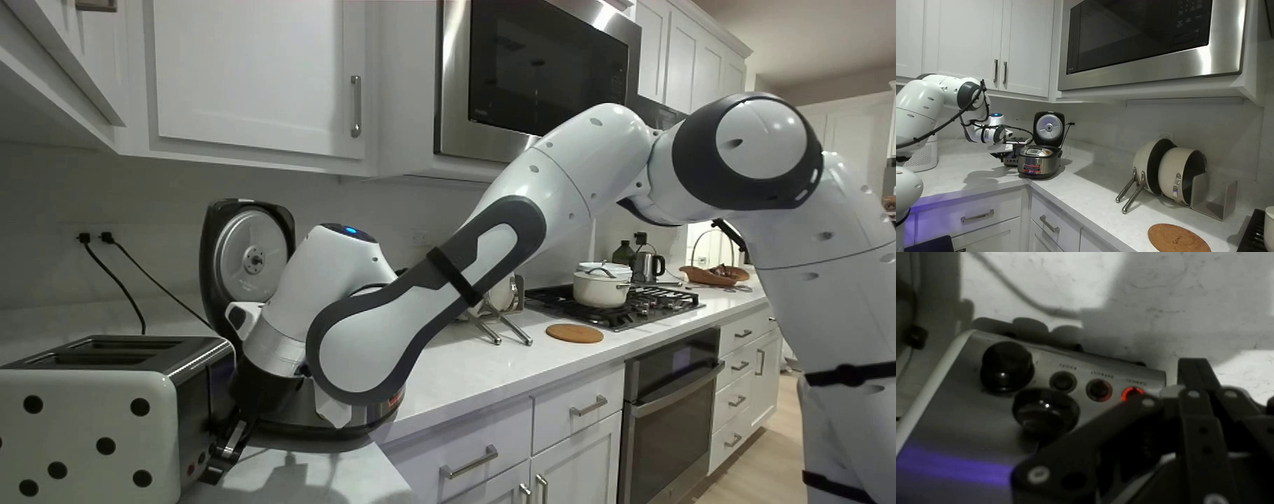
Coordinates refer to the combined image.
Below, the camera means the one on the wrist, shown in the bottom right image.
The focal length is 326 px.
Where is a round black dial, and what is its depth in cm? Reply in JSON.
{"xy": [1006, 364], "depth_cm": 18.2}
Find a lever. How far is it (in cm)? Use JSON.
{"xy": [1045, 413], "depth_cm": 15.5}
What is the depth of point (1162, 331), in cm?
22.5
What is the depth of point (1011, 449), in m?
0.17
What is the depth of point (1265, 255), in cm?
17.5
